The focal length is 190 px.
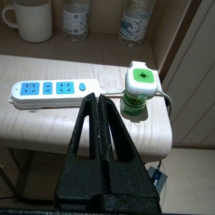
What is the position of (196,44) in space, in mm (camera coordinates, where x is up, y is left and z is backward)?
(211, -294, -687)

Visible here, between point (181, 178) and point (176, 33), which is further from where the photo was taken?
point (181, 178)

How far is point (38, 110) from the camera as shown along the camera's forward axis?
36.3 cm

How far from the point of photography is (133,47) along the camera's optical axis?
1.747ft

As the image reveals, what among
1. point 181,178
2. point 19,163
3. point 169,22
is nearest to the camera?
point 169,22

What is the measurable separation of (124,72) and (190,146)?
0.990 m

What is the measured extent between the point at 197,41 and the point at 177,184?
2.751ft

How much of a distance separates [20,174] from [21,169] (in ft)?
0.152

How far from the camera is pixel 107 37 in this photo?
55.6cm

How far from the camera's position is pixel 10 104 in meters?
0.359

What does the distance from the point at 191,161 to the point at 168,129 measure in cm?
102.9

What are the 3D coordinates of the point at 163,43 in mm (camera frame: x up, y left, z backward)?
(144, -123, -449)

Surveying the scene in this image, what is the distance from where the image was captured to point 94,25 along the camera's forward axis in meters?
0.549

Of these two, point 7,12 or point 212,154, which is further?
point 212,154

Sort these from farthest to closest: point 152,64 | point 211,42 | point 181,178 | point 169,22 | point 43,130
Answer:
point 181,178 → point 211,42 → point 152,64 → point 169,22 → point 43,130

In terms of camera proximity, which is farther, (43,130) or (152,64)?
(152,64)

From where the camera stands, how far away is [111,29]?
559 millimetres

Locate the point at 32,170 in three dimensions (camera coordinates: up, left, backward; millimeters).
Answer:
(-361, 436, -1052)

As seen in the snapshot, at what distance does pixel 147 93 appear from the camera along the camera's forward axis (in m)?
0.320

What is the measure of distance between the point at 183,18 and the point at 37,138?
342mm

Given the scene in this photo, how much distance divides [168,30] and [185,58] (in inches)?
13.34

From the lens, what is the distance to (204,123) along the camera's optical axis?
1070mm

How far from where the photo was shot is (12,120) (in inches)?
13.48
